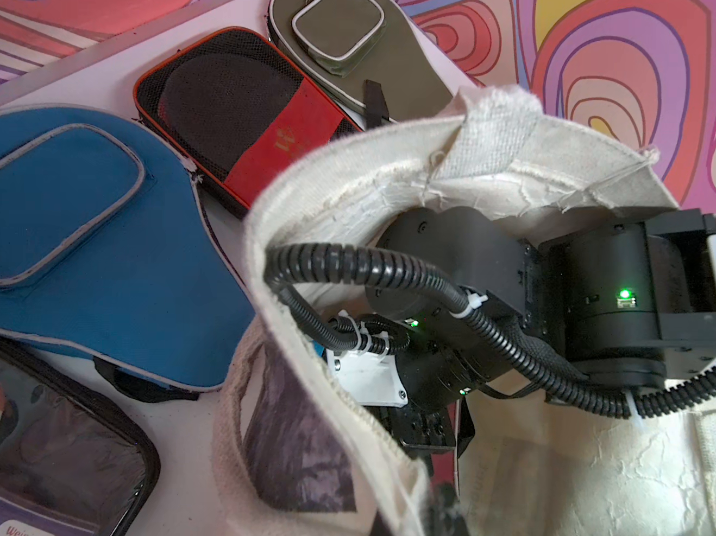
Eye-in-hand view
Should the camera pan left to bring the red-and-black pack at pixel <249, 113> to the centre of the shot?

yes

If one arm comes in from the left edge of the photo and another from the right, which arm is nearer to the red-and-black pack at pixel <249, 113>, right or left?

left

